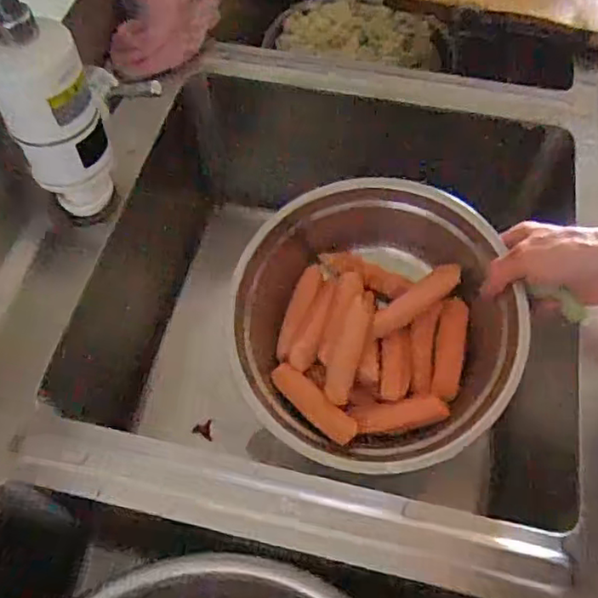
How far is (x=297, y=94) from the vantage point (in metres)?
0.657

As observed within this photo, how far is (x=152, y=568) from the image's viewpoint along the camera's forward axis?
20.35 inches

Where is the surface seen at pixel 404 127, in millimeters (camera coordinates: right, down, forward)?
(114, -187, 654)

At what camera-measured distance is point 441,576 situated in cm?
41.4

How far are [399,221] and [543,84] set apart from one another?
10.24 inches

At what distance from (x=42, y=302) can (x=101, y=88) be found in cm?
25.8

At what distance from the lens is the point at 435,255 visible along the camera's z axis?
0.570 m

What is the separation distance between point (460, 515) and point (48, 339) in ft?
1.522

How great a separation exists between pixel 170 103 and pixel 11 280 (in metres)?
0.252

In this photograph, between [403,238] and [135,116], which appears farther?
[135,116]

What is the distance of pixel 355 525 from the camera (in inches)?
16.96

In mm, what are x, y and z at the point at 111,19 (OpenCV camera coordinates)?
(-197, -293, 620)

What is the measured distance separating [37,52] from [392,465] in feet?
1.334

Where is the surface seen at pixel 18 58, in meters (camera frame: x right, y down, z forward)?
(-0.194, -0.167, 0.408)

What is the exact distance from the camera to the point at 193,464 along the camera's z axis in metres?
0.447

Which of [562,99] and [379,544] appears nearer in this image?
[379,544]

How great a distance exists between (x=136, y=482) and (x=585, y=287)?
36.9cm

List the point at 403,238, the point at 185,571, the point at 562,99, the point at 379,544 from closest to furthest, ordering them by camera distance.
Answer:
the point at 379,544 → the point at 185,571 → the point at 403,238 → the point at 562,99

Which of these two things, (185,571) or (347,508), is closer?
(347,508)

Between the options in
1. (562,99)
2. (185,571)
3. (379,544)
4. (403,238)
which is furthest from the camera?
(562,99)

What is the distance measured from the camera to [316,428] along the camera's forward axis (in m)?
0.508

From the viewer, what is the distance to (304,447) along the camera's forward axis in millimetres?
498

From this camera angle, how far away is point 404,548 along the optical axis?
423 millimetres
